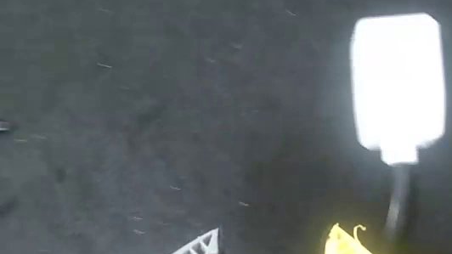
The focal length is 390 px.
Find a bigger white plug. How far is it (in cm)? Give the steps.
Position in the image: (397, 65)
Edge pixels: (393, 16), (404, 163)
Span in pixels = √((404 - 393)² + (163 - 16)²) = 147 px
Actual span ≈ 5.4 cm
Distance = focal length × actual span / span in pixels = 390 × 5.4 / 147 = 14.3 cm
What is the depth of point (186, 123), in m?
0.181
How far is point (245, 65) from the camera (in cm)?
18.3
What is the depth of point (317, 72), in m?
0.178
